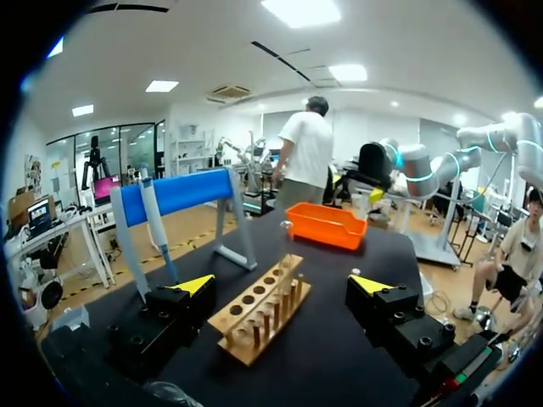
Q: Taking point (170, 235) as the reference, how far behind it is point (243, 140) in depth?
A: Around 3.55 meters
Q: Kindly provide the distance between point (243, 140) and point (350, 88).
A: Around 3.95 meters
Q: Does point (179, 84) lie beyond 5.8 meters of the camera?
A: Nope
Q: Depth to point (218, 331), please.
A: Around 0.21 meters
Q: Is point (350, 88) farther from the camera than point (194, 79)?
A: Yep
